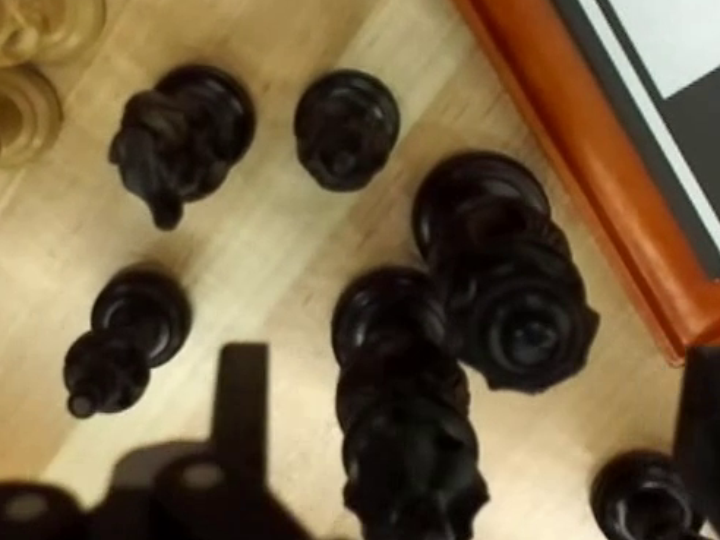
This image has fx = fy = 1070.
Depth-wise, the surface at [293, 360] exceeds the scalloped crown at [406, 451] by 104 millimetres.
Looking at the surface at [224, 511] and the chessboard at [593, 173], what sits nearer the lens is the surface at [224, 511].
distance from the chessboard at [593, 173] to the scalloped crown at [406, 451] is roughly 108 millimetres
Measured from the camera, the surface at [613, 220] is 281 millimetres away.
The distance separating the surface at [458, 129] and the surface at [637, 138] is roughly 46 millimetres.
